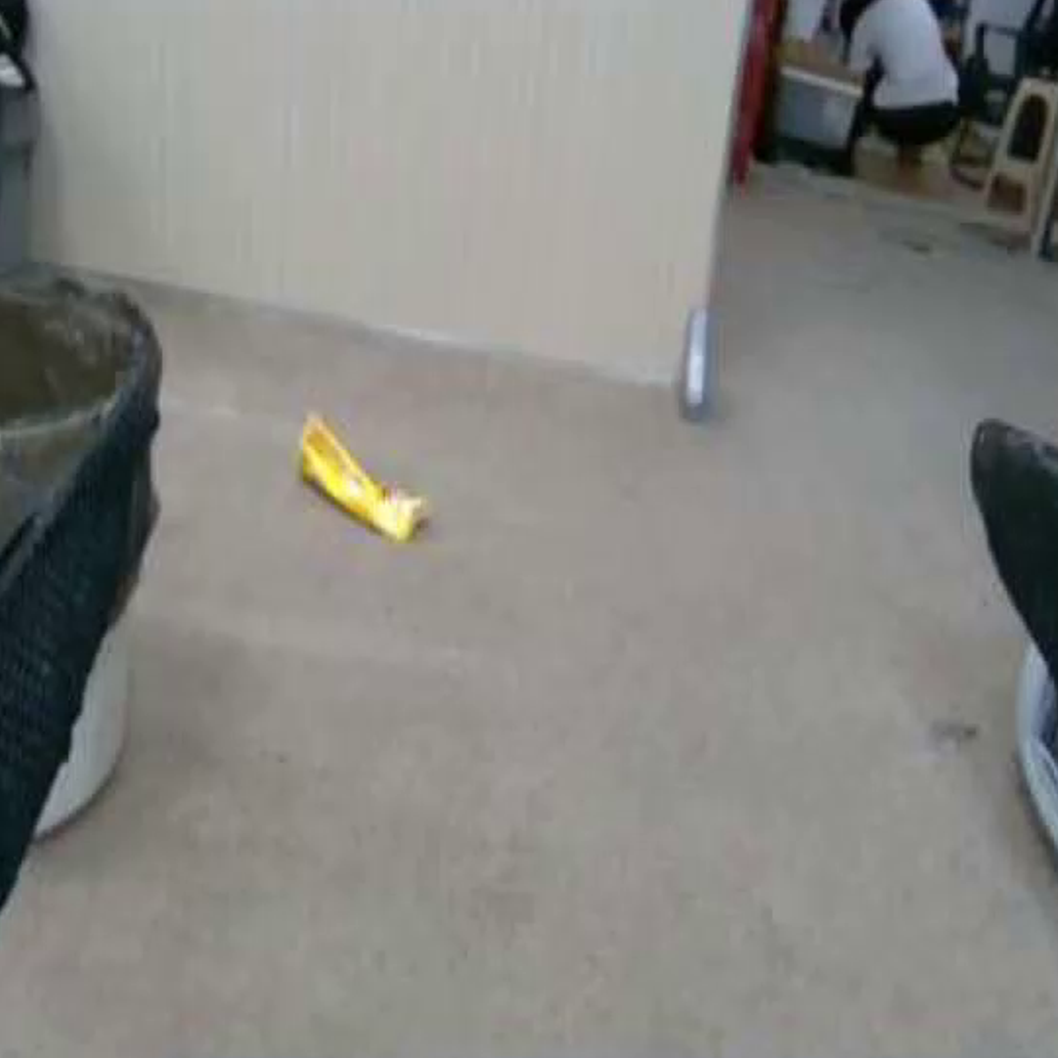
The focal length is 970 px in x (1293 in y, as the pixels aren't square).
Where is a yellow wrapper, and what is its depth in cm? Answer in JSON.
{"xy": [396, 511], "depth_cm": 114.6}
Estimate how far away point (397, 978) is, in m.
0.65
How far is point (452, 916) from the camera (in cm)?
70.3
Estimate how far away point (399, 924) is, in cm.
69.1
